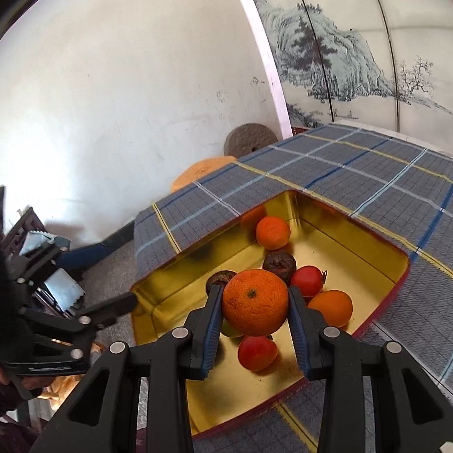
Prompt: Is it false that the grey plaid cloth at x=343, y=169 sits right of the photo's centre?
Response: no

Prompt: Suppose one were moved onto the camera's line of sight to the other, both keeping their distances. Which of the green fruit at x=229, y=334 or the orange fruit at x=254, y=305 would be blocked?
Response: the green fruit

Prompt: Suppose a laser rangefinder on the camera measures both. Which reflection returns later, the orange fruit at x=254, y=305 or the green fruit at x=229, y=334?
Response: the green fruit

Prompt: Pushing the grey plaid cloth at x=343, y=169 from its left side in the image, would it travel toward the middle or the edge of the photo?
Response: the edge

